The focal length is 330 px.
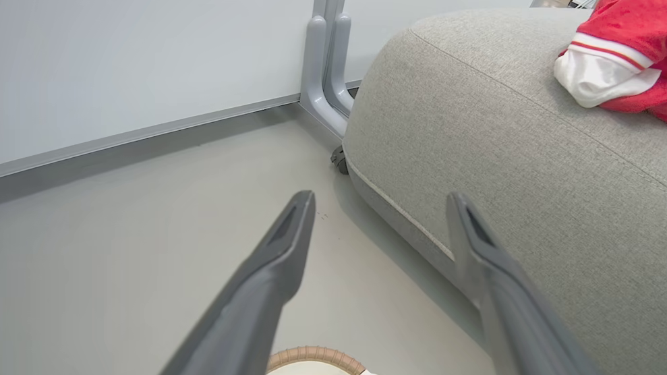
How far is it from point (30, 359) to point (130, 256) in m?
0.148

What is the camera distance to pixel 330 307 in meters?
0.470

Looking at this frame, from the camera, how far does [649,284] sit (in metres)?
0.260

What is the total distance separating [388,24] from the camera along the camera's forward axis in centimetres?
75.5

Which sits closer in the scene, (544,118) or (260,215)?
(544,118)

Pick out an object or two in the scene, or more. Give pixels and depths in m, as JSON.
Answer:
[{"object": "seat", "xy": [580, 189], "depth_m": 0.284}, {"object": "metal post", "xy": [318, 67], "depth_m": 0.670}]

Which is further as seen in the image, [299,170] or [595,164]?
[299,170]

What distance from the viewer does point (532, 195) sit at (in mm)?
313

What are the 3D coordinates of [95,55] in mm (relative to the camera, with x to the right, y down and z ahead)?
(-302, -169, 440)

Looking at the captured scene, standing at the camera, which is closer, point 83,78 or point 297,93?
point 83,78

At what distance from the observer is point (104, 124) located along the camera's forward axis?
1.649ft

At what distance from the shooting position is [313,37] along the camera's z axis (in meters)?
0.624

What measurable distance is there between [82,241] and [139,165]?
161mm

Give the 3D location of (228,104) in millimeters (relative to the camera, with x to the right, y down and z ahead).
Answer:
(-188, -151, 617)

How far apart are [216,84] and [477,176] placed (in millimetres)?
453

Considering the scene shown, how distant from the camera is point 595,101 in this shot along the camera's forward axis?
0.281 m

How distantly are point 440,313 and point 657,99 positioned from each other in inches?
15.01

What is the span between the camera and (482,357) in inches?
17.76
